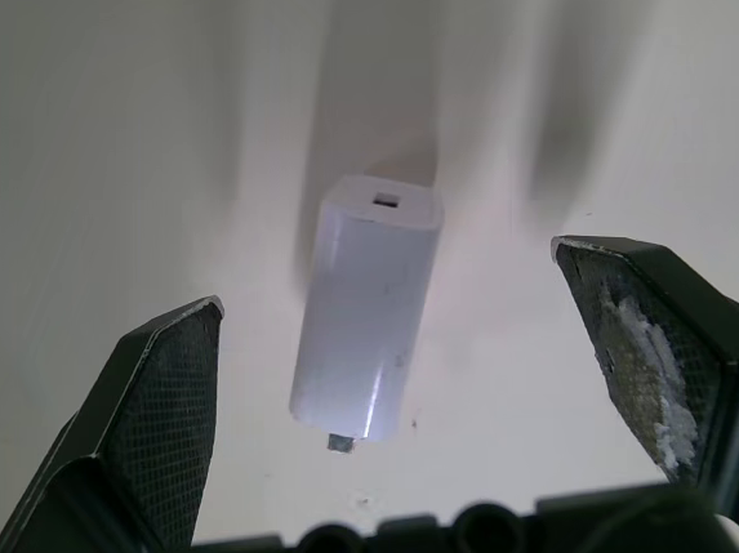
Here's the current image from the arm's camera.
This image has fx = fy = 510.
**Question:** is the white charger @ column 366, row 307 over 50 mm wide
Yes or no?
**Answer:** no

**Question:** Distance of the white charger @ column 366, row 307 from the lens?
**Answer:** 97 mm

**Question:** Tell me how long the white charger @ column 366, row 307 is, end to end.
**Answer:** 52 mm

